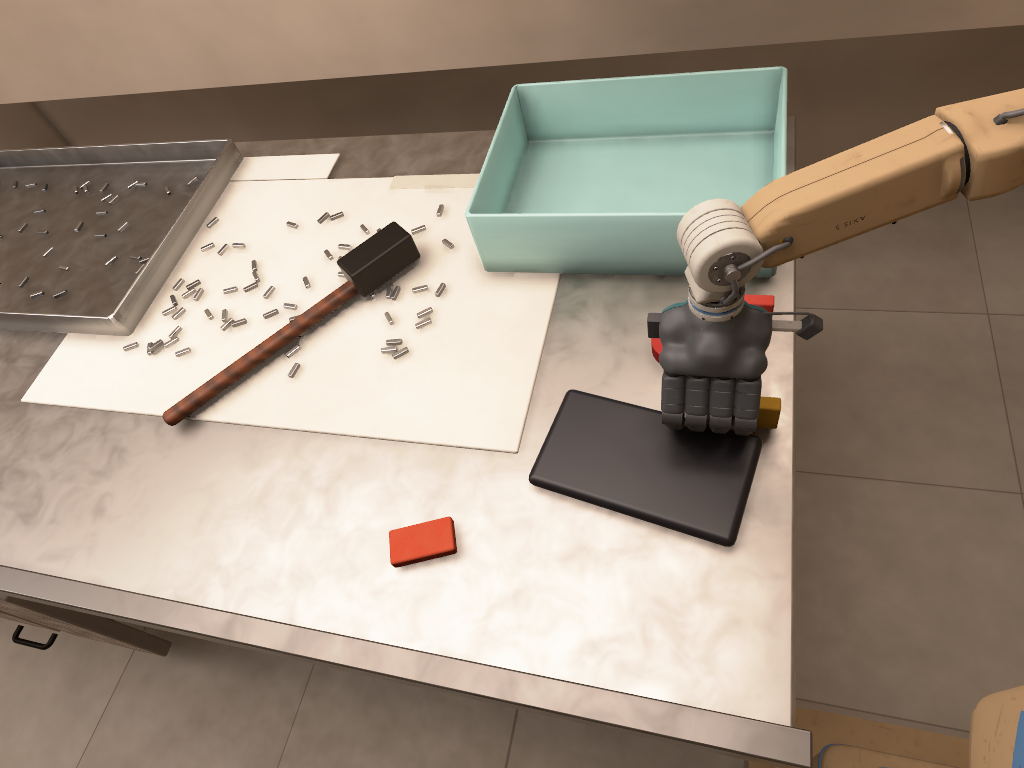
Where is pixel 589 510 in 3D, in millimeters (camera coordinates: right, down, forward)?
(103, 168, 888)

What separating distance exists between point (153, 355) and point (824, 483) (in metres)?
1.56

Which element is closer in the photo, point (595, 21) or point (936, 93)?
point (595, 21)

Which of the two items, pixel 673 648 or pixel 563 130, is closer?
pixel 673 648

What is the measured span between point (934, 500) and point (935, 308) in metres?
0.61

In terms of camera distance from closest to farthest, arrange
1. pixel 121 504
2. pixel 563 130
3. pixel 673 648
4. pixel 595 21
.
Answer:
pixel 673 648 < pixel 121 504 < pixel 563 130 < pixel 595 21

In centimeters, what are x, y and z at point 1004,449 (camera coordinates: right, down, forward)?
(121.9, 16.2, 165.2)

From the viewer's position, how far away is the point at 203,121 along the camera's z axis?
2657 mm

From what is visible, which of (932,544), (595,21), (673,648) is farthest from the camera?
(932,544)

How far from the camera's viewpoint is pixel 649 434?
2.974ft

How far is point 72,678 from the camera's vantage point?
184.6 centimetres

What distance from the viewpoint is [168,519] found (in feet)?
3.37

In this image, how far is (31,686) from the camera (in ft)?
6.10

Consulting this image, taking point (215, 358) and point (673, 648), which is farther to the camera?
point (215, 358)

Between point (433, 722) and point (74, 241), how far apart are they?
4.517ft

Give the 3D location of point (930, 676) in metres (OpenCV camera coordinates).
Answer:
(0.892, 0.623, 1.423)

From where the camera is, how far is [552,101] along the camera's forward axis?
1.26 m

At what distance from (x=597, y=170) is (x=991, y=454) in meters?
1.24

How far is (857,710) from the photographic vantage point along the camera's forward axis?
1417 mm

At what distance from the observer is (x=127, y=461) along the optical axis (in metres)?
1.11

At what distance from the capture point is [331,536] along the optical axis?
3.113ft

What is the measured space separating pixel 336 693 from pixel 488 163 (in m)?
1.33

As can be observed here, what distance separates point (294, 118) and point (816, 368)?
6.735ft
